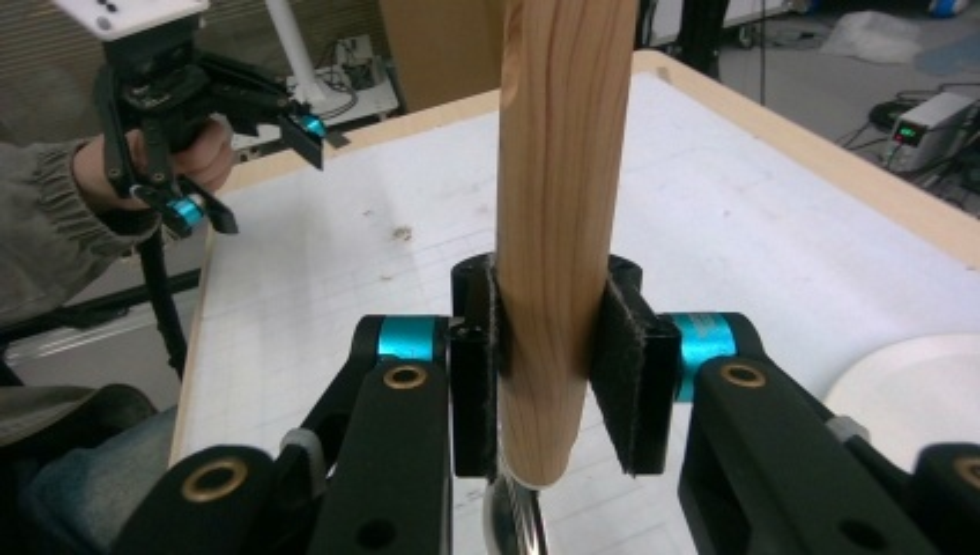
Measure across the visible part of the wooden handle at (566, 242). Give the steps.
True size ~ 2.0 cm
Opposite edges: (497, 236), (610, 246)
Size in the image = sqrt((610 - 497)**2 + (246 - 236)**2) = 113 px
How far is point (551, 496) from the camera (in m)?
0.249
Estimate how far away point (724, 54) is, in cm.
217.5
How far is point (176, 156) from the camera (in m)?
0.344
